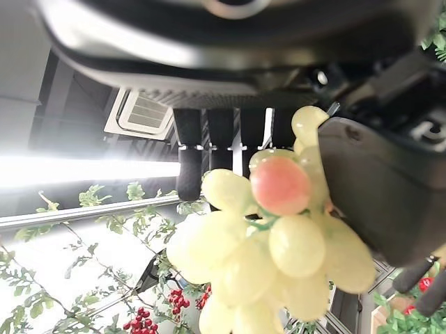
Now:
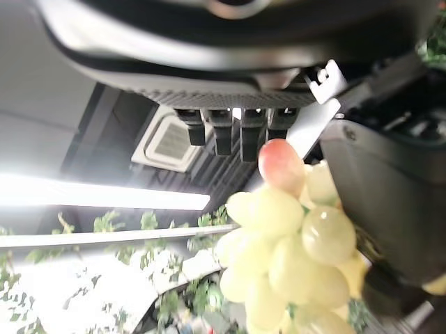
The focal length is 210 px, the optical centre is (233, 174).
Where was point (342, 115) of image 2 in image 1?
on the gripper
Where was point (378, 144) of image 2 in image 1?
on the gripper
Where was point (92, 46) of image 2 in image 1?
on the gripper
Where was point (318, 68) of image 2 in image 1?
on the gripper
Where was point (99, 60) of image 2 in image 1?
on the gripper
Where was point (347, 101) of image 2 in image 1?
on the gripper
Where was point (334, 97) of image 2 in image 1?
on the gripper
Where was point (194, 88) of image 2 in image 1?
on the gripper
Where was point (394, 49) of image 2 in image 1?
on the gripper
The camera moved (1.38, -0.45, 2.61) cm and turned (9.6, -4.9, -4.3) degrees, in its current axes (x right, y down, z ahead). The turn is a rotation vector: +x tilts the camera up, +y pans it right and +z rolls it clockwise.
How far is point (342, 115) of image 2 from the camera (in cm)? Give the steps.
Same point in image 1: it moves with the camera, so can't triangulate
Estimated depth ≈ 6.2 cm
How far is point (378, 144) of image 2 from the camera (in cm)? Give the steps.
Same point in image 1: it moves with the camera, so can't triangulate
Estimated depth ≈ 5.8 cm
